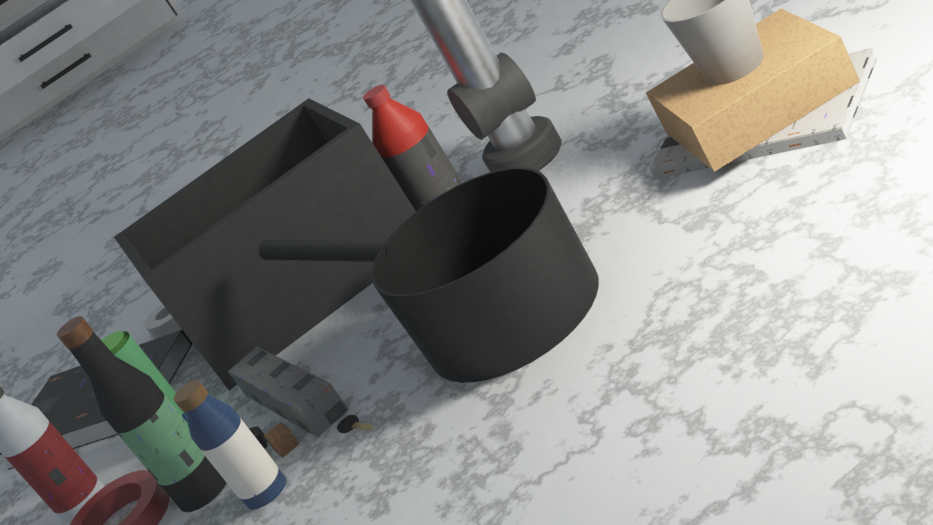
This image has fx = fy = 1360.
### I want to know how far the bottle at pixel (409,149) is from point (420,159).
0.02 metres

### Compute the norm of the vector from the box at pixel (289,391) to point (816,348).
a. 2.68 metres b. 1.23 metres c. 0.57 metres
c. 0.57 metres

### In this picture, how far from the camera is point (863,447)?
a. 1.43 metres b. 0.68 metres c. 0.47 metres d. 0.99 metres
d. 0.99 metres

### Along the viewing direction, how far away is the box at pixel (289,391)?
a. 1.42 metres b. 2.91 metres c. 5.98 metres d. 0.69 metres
a. 1.42 metres

